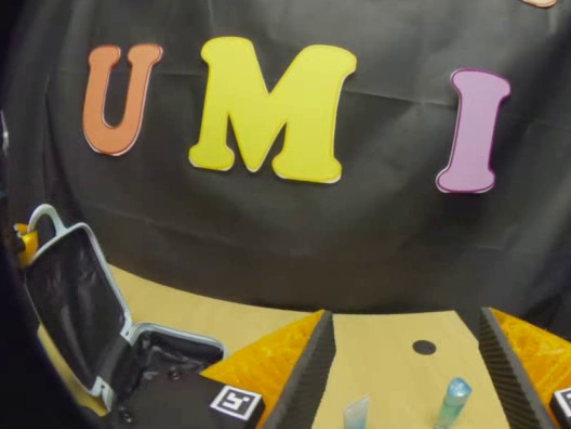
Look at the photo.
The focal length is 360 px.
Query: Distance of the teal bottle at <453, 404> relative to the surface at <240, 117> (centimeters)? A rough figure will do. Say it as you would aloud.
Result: Seventy-one centimetres
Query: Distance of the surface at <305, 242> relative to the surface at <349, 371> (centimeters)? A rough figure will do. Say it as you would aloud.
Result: Thirty-four centimetres
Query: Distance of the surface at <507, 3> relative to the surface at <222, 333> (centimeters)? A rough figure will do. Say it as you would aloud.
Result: One hundred fifteen centimetres
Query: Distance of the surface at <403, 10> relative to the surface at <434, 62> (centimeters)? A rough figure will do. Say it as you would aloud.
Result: Sixteen centimetres
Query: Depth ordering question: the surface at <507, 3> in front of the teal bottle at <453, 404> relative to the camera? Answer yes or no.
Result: No
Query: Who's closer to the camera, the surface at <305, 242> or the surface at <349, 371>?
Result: The surface at <349, 371>
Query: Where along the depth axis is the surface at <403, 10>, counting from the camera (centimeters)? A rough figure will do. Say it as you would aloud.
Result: Sixty centimetres
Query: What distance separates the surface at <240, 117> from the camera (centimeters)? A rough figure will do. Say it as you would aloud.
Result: Seventy-one centimetres
